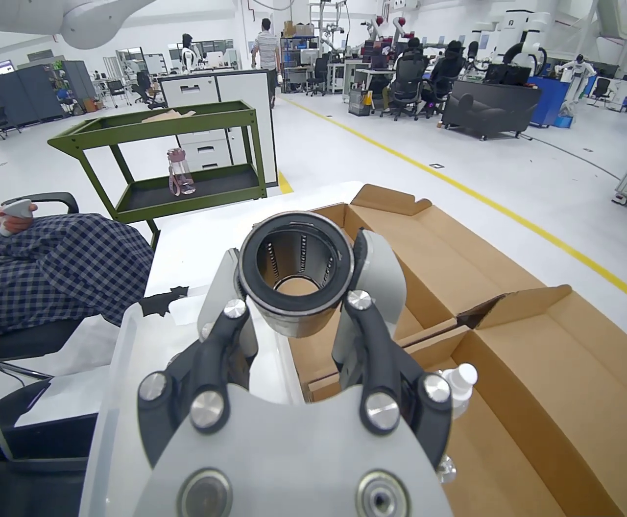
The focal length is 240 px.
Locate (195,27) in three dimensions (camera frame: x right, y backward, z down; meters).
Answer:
(-2.632, -5.190, -5.246)

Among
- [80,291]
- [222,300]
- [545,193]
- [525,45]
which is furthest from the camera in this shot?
[525,45]

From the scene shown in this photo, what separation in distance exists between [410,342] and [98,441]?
32.7 centimetres

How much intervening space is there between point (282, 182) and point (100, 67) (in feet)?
20.925

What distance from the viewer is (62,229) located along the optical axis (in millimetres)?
519

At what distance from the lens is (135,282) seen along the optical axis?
630 millimetres

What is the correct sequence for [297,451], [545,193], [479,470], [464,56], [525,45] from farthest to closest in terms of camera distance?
[464,56] → [525,45] → [545,193] → [479,470] → [297,451]

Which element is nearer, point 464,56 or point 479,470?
point 479,470

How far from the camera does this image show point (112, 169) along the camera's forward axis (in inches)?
106.64

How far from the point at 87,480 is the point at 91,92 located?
7.552 metres

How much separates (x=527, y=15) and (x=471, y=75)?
2.932 feet

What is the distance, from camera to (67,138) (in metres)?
0.727

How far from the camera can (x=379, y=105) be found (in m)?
4.175

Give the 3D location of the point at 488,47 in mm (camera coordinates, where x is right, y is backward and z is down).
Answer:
(2602, -3026, -2877)

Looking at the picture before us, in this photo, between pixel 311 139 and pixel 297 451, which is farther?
pixel 311 139

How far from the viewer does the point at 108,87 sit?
4.920m

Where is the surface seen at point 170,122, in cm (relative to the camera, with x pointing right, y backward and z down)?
(-47.8, -80.0, -44.2)

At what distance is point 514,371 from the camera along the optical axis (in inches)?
9.31

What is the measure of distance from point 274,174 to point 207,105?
1.058 m

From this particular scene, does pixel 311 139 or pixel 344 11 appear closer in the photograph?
pixel 311 139

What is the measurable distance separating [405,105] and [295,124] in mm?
1941

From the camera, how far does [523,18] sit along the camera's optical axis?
2.454 meters

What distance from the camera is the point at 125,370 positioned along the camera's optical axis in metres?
0.258
